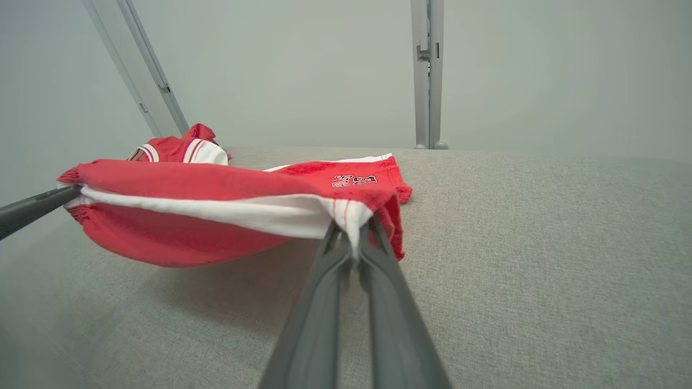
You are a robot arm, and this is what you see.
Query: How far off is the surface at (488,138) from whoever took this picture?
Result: 70.2 centimeters.
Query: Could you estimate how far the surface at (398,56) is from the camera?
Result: 66.2 centimeters.
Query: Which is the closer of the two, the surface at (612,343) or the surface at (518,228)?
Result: The surface at (612,343).
